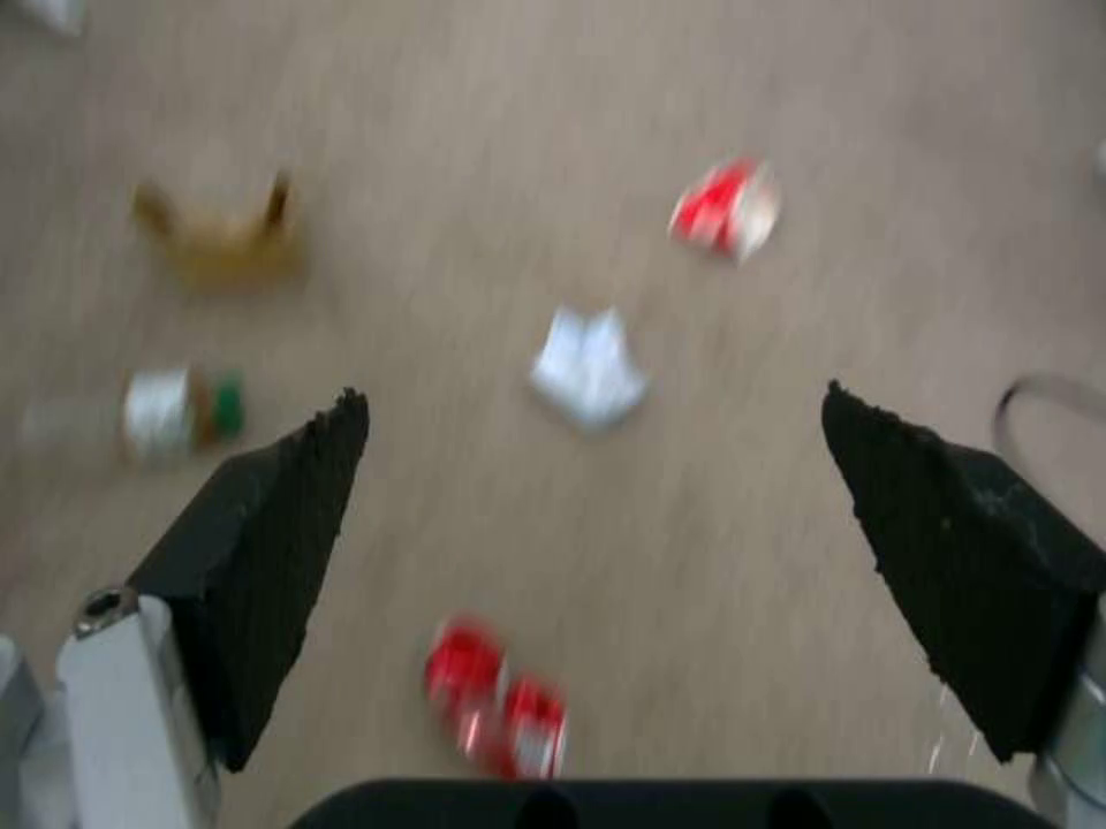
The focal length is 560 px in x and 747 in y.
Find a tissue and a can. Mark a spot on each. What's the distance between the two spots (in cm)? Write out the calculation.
Tissue: pixel (588, 370), depth ≈ 62.3 cm
Can: pixel (495, 698), depth ≈ 42.4 cm
Gap in the image plane ≈ 21.4 cm
Depth gap = 62.3 − 42.4 = 19.9 cm
Distance = √(gap in the image plane² + depth gap²) = √(21.4² + 19.9²) = 29.2 cm
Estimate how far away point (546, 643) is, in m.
0.503
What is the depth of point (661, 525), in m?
0.571
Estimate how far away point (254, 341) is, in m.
0.596
